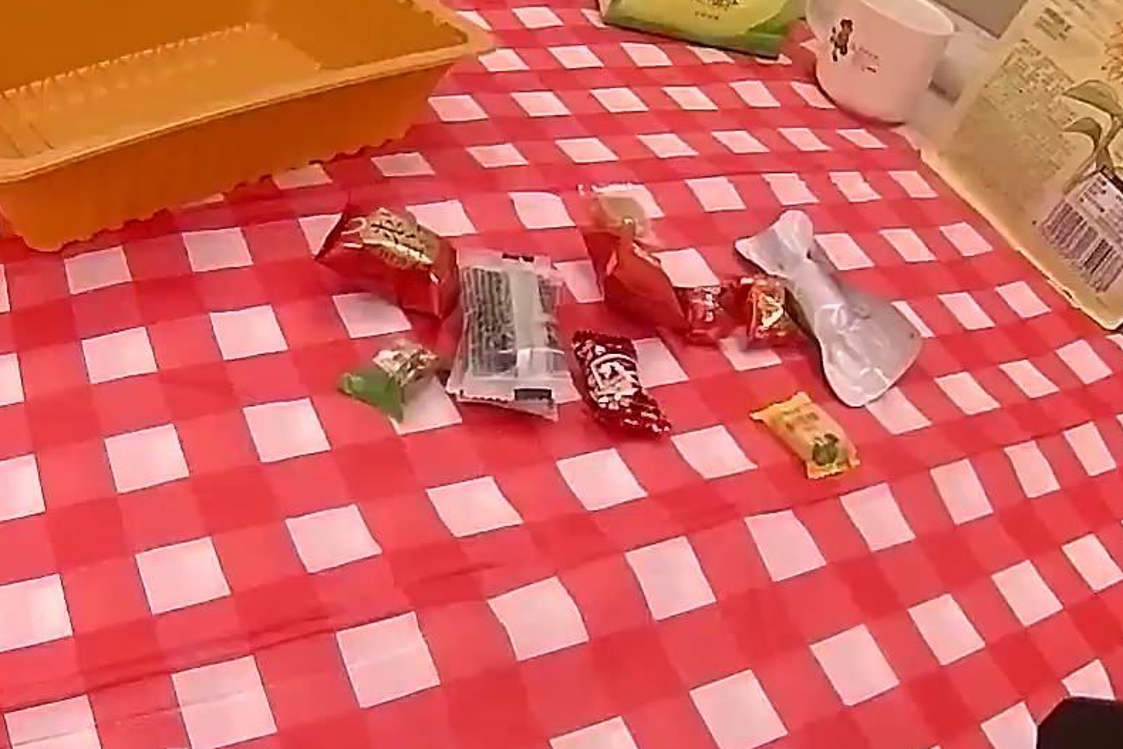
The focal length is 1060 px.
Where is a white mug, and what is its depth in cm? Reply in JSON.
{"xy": [879, 39], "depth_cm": 62.3}
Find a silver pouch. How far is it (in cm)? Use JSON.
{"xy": [836, 316], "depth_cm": 48.3}
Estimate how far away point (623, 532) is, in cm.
39.2
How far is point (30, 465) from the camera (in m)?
0.368
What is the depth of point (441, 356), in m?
0.440
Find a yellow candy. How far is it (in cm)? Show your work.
Location: (808, 437)
Opposite edges: (777, 402), (845, 472)
Size in pixels = √((845 - 777)² + (472 - 402)²) = 98 px
True size ≈ 4.2 cm
Distance = focal length · true size / size in pixels = 1060 · 4.2 / 98 = 45.4 cm
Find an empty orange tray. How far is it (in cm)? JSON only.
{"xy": [168, 81], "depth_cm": 54.5}
